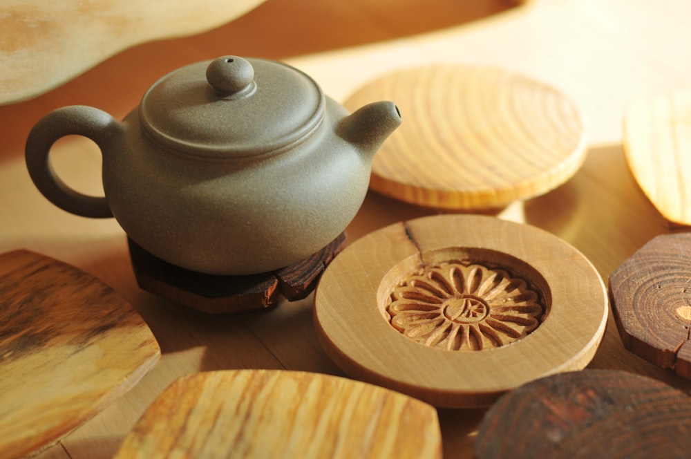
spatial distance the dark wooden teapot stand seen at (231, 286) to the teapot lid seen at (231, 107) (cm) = 7
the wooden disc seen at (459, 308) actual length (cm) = 11
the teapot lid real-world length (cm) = 7
